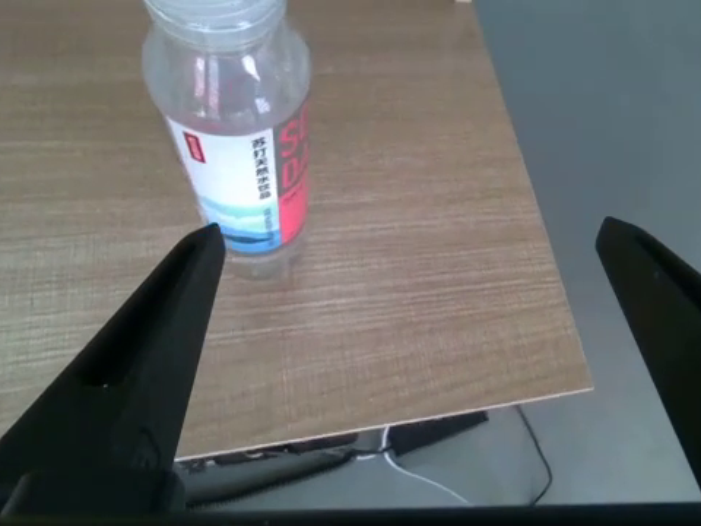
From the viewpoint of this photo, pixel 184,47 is 148 millimeters away.
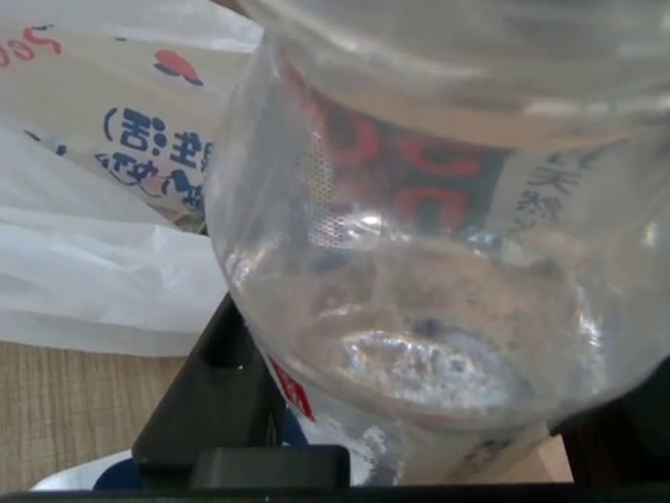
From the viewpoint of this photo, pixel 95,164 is 265 millimeters away.
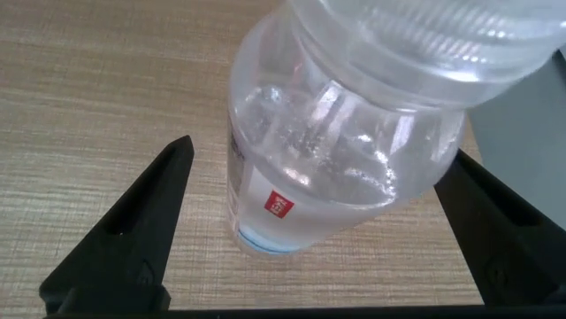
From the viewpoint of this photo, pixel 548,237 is 71 millimeters away.
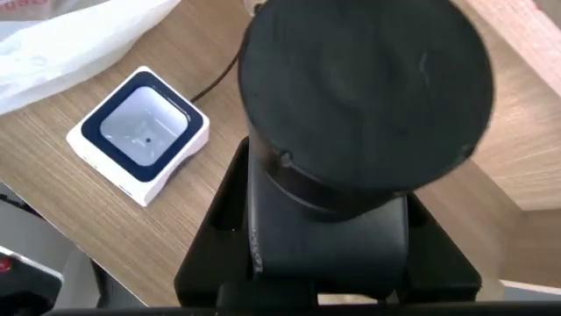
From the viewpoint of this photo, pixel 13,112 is 326 millimeters away.
